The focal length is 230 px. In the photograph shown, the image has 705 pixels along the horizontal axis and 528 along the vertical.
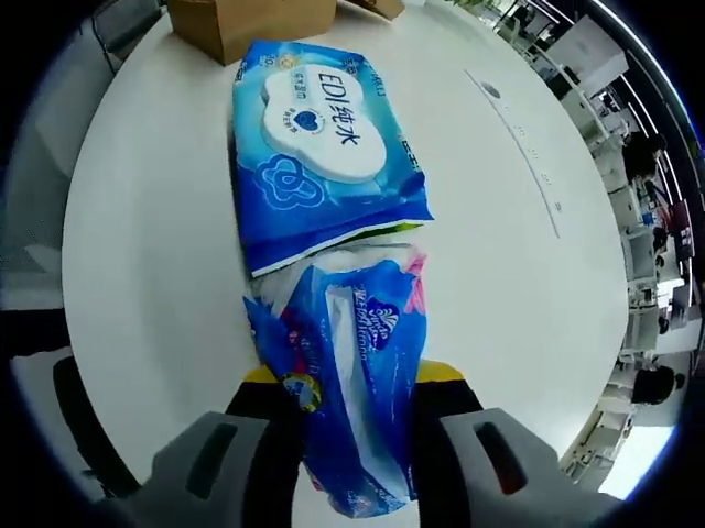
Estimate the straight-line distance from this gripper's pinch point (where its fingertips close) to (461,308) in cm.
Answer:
8.2

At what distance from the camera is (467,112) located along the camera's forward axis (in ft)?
0.70

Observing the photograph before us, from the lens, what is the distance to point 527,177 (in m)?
0.22

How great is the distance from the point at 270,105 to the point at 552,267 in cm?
31.7

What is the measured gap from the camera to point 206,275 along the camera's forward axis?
0.419 ft

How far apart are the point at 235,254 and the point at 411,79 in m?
0.26

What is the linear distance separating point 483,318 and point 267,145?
0.642 feet

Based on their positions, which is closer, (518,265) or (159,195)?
(159,195)

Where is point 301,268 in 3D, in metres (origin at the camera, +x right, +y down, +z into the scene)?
(-0.020, 0.004, 0.090)

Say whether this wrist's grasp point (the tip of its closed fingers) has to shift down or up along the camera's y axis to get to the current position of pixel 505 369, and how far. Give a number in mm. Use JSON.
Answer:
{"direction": "down", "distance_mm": 47}

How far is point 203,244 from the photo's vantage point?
0.13 metres

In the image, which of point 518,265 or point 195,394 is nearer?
point 195,394

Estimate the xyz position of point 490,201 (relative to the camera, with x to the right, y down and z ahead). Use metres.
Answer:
(0.132, -0.055, 0.191)

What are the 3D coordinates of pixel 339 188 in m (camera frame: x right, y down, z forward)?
(-0.007, -0.036, 0.113)

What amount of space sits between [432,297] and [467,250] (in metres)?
0.05

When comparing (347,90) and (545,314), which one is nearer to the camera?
(347,90)

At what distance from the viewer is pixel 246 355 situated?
12.5 cm

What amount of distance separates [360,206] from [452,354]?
0.13 meters

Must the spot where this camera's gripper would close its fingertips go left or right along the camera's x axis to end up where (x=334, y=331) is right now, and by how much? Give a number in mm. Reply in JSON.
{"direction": "left", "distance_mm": 17}

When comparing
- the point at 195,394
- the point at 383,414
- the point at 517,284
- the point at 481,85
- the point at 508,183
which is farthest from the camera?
the point at 481,85

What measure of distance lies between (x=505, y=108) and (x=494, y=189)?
0.652 feet

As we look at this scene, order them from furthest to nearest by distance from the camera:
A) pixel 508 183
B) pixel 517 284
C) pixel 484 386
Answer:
1. pixel 508 183
2. pixel 517 284
3. pixel 484 386

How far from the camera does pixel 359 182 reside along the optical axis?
117mm

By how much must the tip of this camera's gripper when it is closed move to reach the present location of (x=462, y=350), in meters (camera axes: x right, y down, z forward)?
(0.073, 0.016, 0.030)

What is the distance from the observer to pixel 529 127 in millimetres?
258

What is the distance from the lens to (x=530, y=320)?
0.18 meters

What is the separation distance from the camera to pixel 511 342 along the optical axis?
0.17 meters
